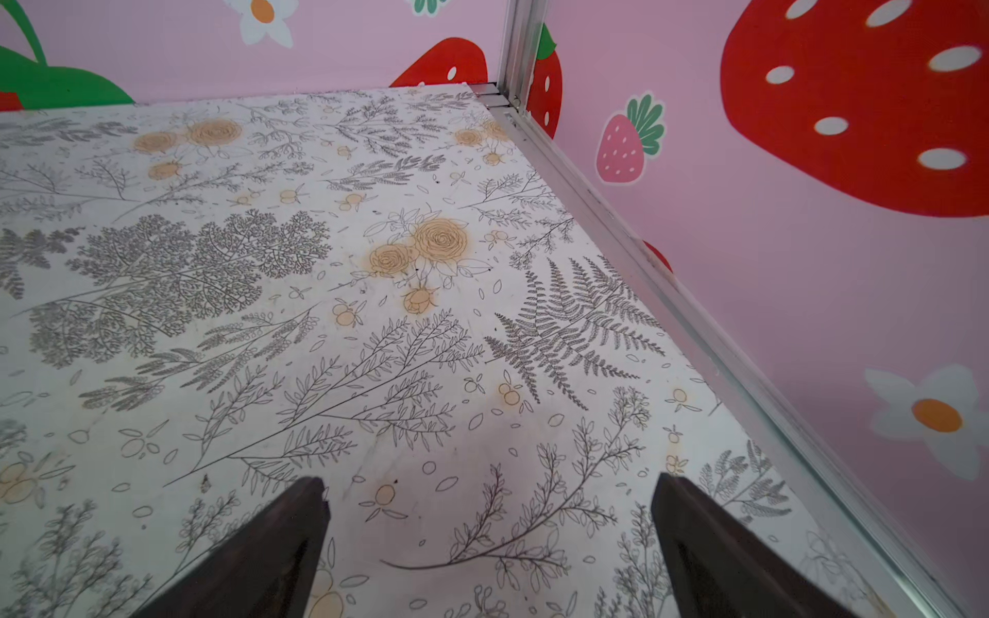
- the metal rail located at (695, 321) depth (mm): 271
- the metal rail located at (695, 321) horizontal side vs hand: right
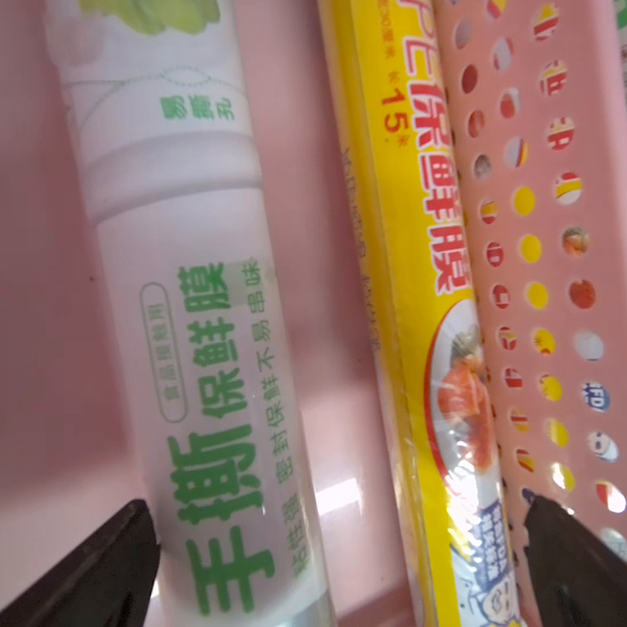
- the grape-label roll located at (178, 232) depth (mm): 85
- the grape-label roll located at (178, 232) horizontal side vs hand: left
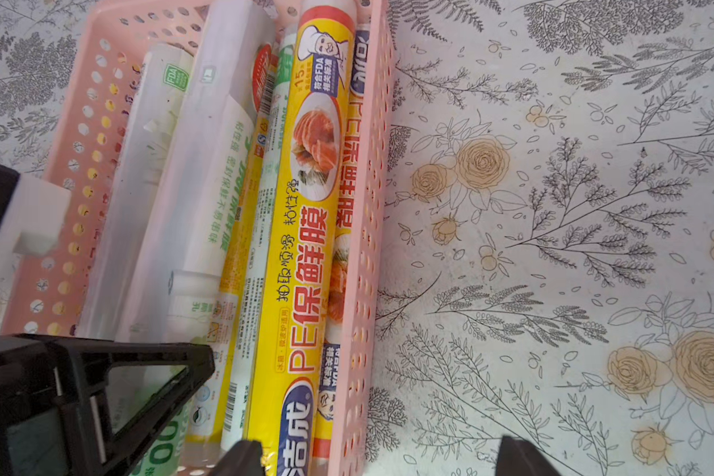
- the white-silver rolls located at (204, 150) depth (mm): 251
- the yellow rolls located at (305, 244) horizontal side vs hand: left
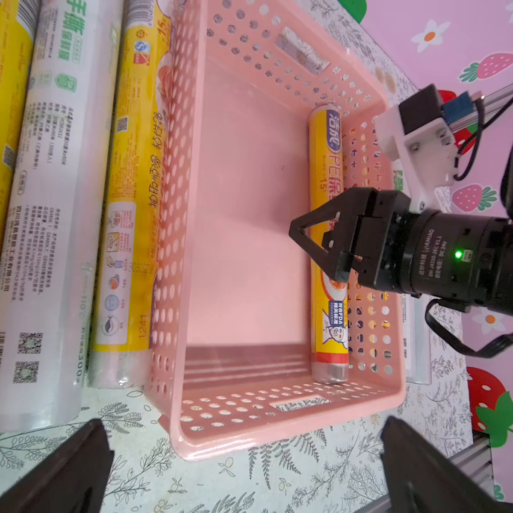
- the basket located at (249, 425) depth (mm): 185
